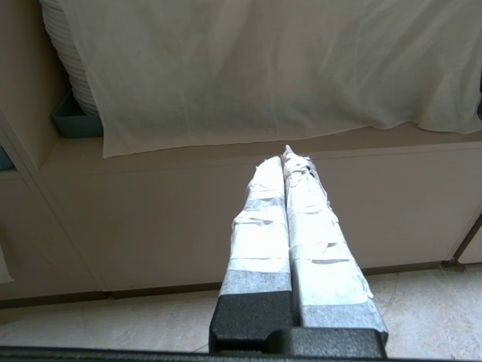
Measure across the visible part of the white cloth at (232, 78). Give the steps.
True span: about 62.1 cm
Edges: (87, 78), (479, 78)
Span in the image = 479 - 87 = 392 px
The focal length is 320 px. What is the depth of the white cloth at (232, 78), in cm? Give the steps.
Depth = focal length * true span / span in the image = 320 * 62.1 / 392 = 50.7 cm
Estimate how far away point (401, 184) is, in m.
0.58
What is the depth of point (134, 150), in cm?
52.2
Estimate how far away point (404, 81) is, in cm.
53.3
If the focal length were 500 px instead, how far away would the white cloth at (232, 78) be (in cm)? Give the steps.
Depth = focal length * true span / span in the image = 500 * 62.1 / 392 = 79.2 cm
